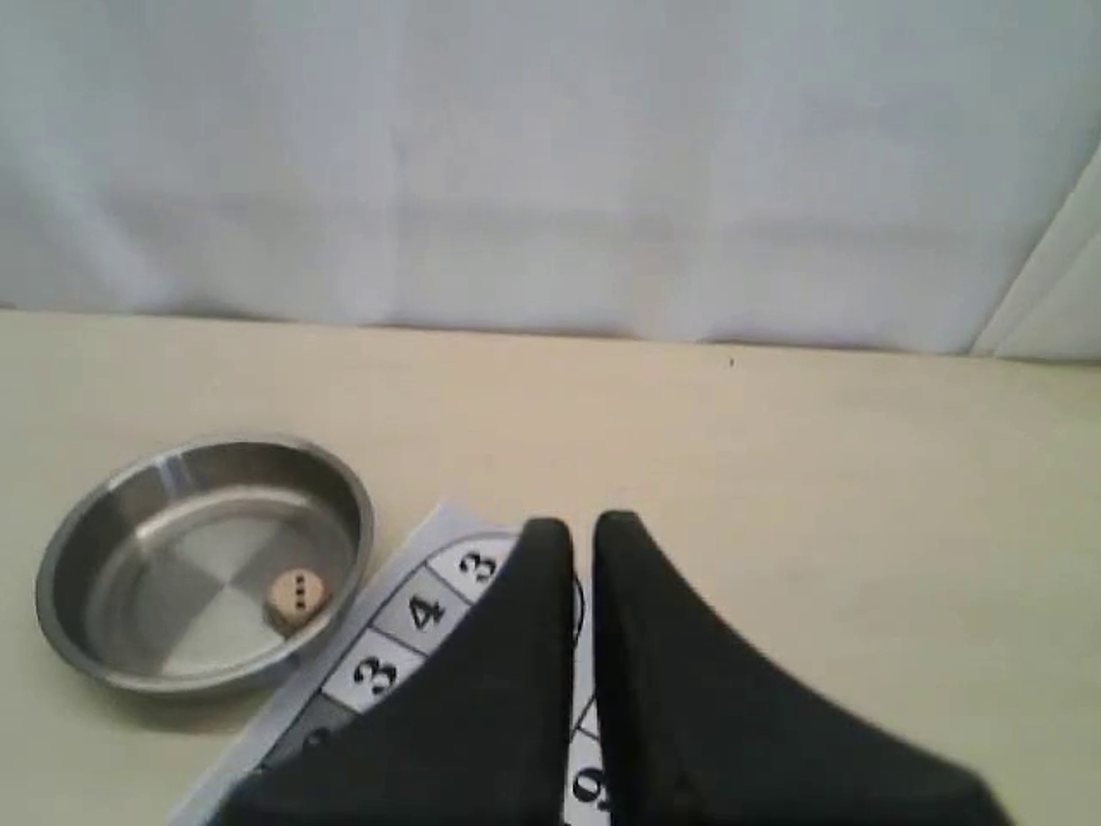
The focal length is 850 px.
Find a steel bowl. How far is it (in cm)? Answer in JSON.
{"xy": [159, 572], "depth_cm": 51.0}
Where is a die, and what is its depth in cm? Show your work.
Location: (296, 594)
Opposite edges: (269, 622), (317, 575)
Size in pixels = √((317 - 269)² + (622 - 575)²) = 67 px
Real size ≈ 3.6 cm
Depth = focal length · real size / size in pixels = 850 · 3.6 / 67 = 45.7 cm
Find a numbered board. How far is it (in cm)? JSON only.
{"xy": [449, 560], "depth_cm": 52.8}
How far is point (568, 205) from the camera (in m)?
0.612
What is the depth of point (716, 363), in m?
0.674
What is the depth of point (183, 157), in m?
0.597
